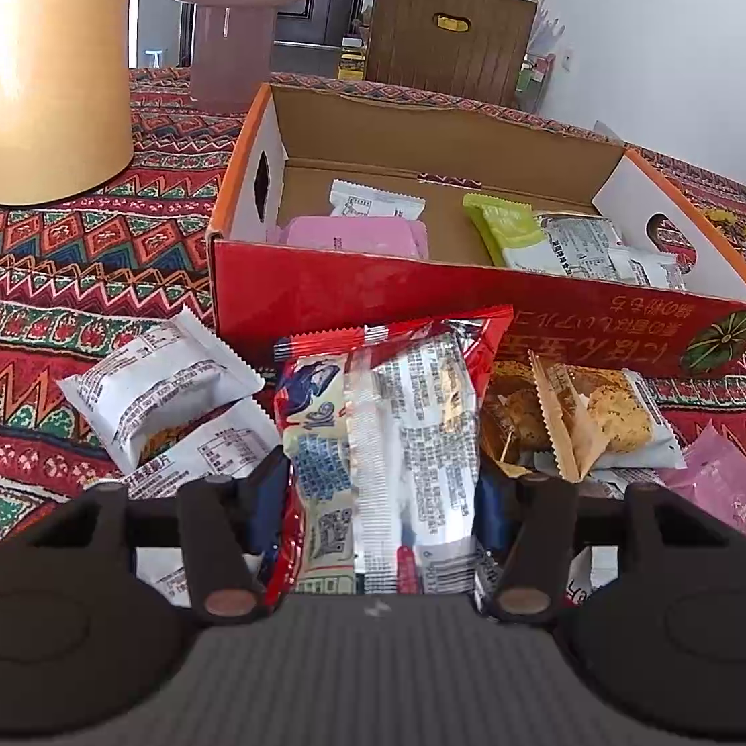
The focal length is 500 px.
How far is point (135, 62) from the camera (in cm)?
221.8
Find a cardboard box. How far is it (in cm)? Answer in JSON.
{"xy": [301, 137], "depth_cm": 37.5}
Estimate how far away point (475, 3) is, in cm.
100.8
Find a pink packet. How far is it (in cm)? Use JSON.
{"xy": [376, 235], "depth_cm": 25.9}
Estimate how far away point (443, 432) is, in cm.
12.7
